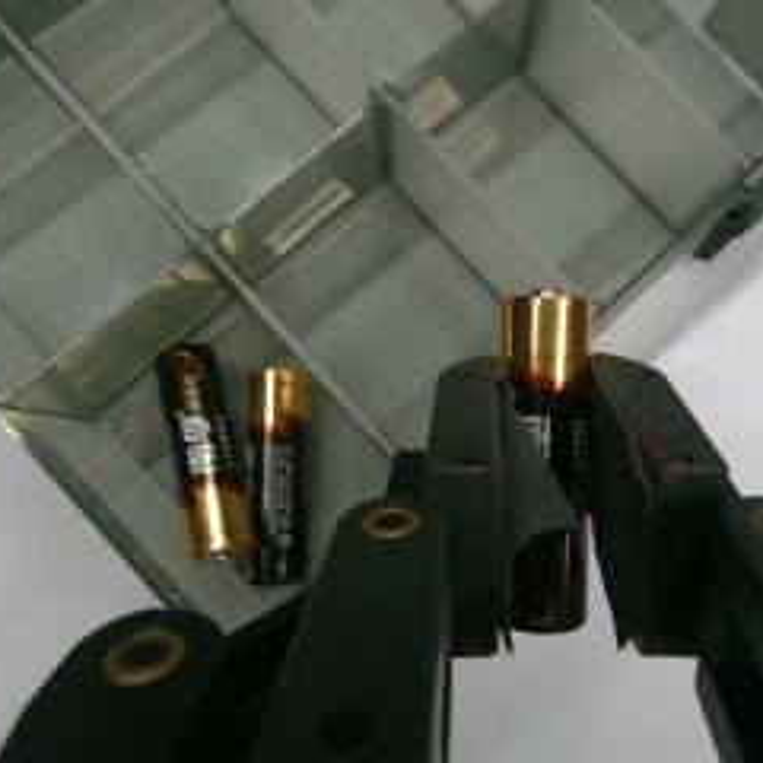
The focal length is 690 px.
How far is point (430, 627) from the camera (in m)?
0.054
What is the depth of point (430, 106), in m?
0.163
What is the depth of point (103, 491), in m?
0.136
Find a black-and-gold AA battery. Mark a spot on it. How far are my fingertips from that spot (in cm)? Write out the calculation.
Where the fingertips would meet: pixel (540, 421), depth ≈ 11.2 cm
Black-and-gold AA battery: pixel (545, 319), depth ≈ 8.9 cm
Forward = object depth - fingertip depth = 8.9 - 11.2 = -2.3 cm
Right of the fingertips ≈ -0.2 cm
Down from the fingertips ≈ -1.5 cm
Total distance = √(forward² + right² + down²) = √((-2.3)² + (-0.2)² + (-1.5)²) = 2.8 cm
